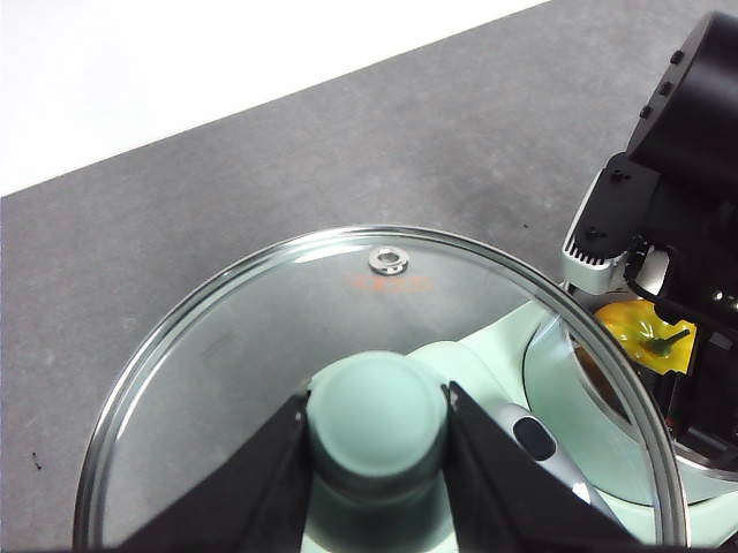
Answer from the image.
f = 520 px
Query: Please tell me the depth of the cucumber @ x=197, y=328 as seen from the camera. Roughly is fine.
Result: I can't answer that: there isn't a cucumber in the photo.
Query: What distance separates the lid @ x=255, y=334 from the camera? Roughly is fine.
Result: About 15 cm.
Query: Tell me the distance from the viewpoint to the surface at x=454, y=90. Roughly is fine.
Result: About 62 cm.
